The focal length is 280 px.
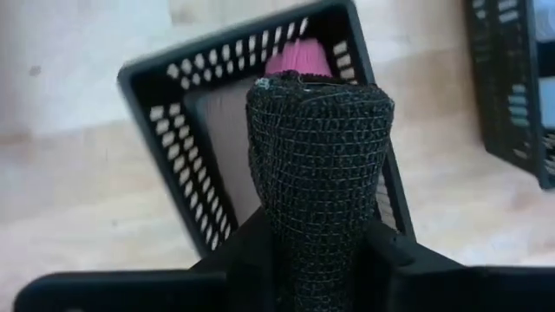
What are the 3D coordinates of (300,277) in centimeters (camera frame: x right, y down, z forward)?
(0.6, 3.2, 7.6)

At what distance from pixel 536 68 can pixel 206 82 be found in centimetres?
18.9

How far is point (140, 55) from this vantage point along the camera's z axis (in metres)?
0.172

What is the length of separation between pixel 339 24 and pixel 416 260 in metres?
0.116

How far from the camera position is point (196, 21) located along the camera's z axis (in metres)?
0.172

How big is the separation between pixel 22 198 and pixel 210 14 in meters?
0.168

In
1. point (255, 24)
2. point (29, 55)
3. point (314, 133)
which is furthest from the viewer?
point (29, 55)

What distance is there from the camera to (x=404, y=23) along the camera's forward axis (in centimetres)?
19.1

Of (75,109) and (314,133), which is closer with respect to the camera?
(314,133)

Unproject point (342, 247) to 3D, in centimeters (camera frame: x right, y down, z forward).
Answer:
(1.6, 2.3, 7.3)

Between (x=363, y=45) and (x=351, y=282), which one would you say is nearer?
(x=351, y=282)

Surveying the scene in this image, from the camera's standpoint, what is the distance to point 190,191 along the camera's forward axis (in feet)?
0.494

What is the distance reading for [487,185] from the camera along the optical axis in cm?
22.8

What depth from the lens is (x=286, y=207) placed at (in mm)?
72

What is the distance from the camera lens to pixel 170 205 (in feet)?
0.635

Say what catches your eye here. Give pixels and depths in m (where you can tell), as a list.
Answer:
- brown block [224,130]
- pink block [295,56]: 0.143 m

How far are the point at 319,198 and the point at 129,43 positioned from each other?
0.163 m

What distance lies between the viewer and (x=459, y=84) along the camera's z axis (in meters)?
0.206
